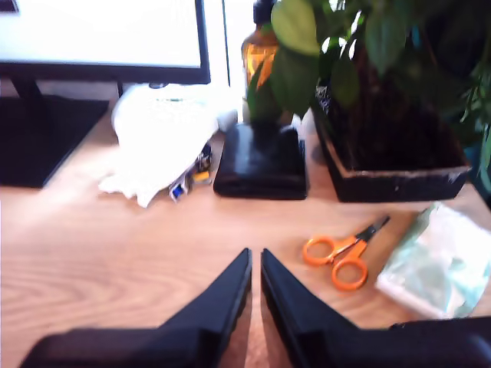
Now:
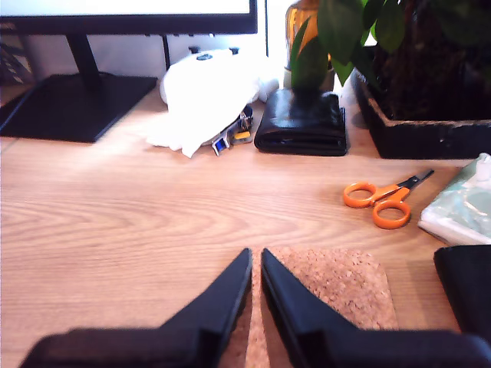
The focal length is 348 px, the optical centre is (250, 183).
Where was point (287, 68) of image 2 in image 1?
[245, 99]
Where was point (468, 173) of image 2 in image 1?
[422, 224]
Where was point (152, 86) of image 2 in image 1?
[103, 111]
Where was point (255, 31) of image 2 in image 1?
[208, 82]
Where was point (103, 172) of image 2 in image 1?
[53, 228]
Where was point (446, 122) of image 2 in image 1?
[401, 172]
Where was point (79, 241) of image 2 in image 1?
[29, 322]
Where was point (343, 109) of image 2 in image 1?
[302, 142]
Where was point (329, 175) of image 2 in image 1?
[289, 225]
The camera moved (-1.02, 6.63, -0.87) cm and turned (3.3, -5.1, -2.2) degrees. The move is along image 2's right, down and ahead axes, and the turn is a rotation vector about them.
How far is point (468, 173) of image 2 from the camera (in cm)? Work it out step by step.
In image 1: (422, 224)
Lens distortion: small
With the camera's turn undone = (422, 224) rotated by (-3.3, 5.1, 2.2) degrees = (462, 255)
Disparity in y = 255 - 173 = 82 px
Pixels from centre = 255 - 183 = 72 px
Depth = (focal length × move down - pixels from centre × move ahead) / disparity = (348 × 6.63 - 72 × (-0.87)) / 82 = (2307.24 - (-62.64)) / 82 = 2369.88 / 82 = 28.9 cm
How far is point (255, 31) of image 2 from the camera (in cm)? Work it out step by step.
In image 1: (208, 82)
Lens distortion: small
With the camera's turn undone = (208, 82) rotated by (-3.3, 5.1, 2.2) degrees = (243, 103)
Disparity in y = 103 - 31 = 72 px
Pixels from centre = 103 - 183 = -80 px
Depth = (focal length × move down - pixels from centre × move ahead) / disparity = (348 × 6.63 - (-80) × (-0.87)) / 72 = (2307.24 - 69.6) / 72 = 2237.64 / 72 = 31.1 cm
